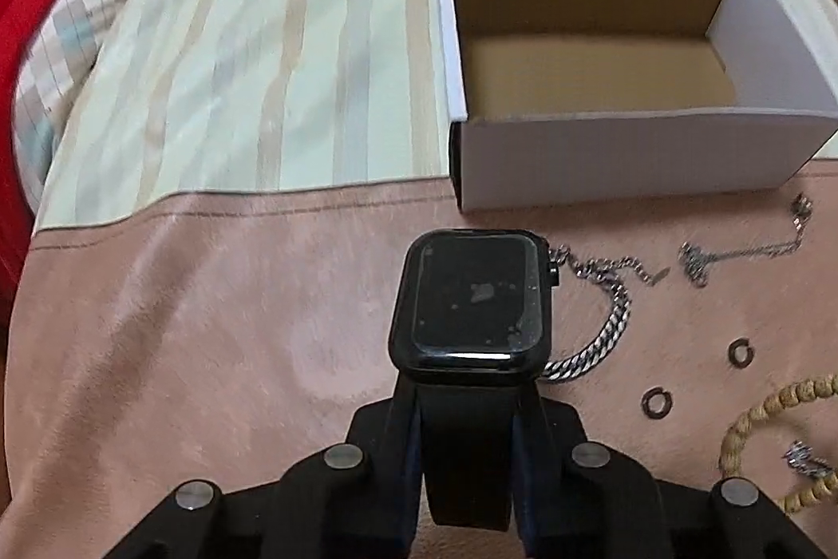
What's the distance to the striped cream cloth located at (x=274, y=57) from the camera position?
[A] 37.4 cm [B] 26.7 cm
B
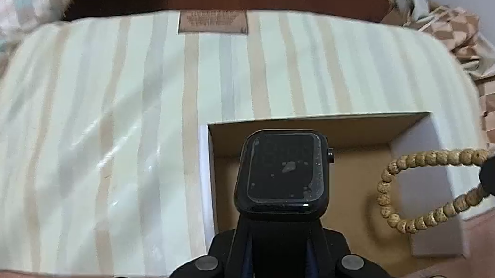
What's the distance to the striped cream cloth from the camera position?
[A] 40.0 cm [B] 20.8 cm [C] 76.8 cm
B
